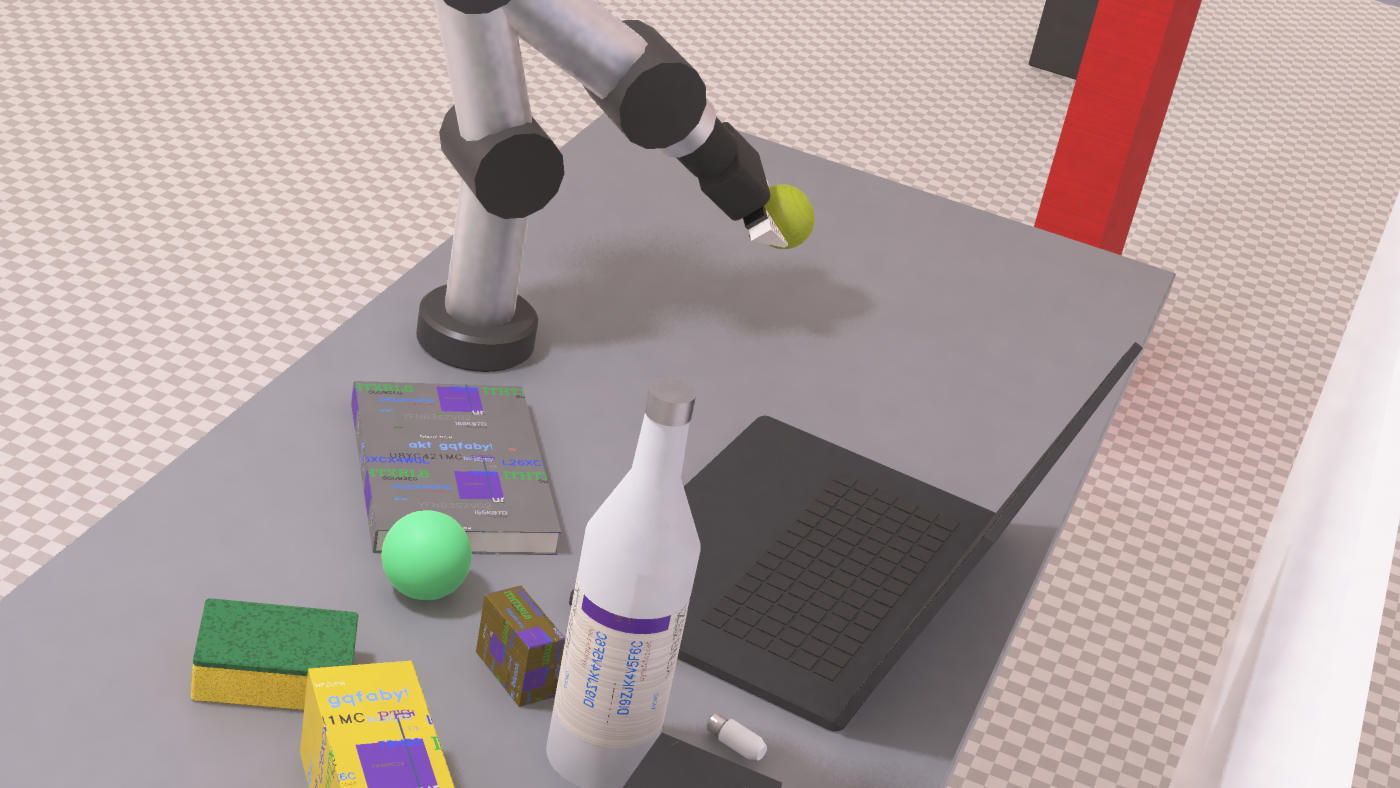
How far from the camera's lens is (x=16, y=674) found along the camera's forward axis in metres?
1.432

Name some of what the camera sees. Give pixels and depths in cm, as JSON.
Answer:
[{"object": "book", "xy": [454, 463], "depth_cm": 169.8}, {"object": "plug", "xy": [737, 737], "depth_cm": 148.5}]

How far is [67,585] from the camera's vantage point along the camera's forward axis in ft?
4.988

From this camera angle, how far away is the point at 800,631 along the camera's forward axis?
1606mm

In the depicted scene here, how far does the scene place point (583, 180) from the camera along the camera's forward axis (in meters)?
2.225

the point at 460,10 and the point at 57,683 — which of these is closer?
the point at 57,683

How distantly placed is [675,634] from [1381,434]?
0.463 meters

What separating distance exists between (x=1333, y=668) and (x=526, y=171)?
2.970 ft

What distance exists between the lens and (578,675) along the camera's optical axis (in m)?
1.396

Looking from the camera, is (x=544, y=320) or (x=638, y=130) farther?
(x=544, y=320)

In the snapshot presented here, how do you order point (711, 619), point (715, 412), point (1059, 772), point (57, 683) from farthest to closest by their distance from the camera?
point (1059, 772)
point (715, 412)
point (711, 619)
point (57, 683)

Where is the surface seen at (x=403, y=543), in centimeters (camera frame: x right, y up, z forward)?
(-21.7, -10.9, 154.1)

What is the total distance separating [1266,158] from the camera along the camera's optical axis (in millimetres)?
4486

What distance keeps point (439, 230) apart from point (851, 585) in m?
2.023

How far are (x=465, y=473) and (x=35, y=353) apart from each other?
1555 mm

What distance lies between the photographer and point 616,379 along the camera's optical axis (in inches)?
74.62

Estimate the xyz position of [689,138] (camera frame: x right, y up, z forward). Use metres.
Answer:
(-0.009, 0.222, 1.834)

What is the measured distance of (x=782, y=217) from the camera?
1.950 meters
